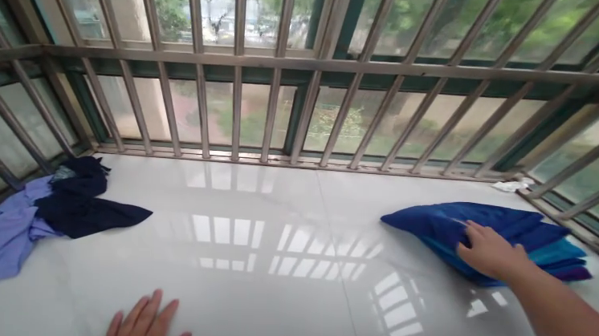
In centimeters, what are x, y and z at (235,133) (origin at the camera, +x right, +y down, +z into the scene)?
(-20.0, -14.3, 74.5)

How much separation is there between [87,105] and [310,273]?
1555 millimetres

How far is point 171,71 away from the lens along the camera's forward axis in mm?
608

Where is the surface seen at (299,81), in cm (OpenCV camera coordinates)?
(-0.5, -31.2, 67.4)

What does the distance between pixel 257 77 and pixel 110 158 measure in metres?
0.618

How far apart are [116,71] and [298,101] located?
54.0 centimetres

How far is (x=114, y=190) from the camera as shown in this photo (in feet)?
3.006

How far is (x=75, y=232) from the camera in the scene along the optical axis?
1.624ft

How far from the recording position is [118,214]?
54.4 cm

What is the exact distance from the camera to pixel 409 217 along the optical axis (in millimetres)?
680

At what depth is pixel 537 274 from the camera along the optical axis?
0.465 meters

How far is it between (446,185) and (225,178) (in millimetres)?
773

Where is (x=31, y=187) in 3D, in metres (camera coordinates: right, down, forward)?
(-0.704, 0.073, 0.528)

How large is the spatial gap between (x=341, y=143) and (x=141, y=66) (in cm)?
426.0

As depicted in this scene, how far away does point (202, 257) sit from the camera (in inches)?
60.24

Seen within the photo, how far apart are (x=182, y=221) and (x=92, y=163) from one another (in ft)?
2.082

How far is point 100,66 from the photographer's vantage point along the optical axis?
0.572 meters

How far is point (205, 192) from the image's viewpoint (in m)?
1.000
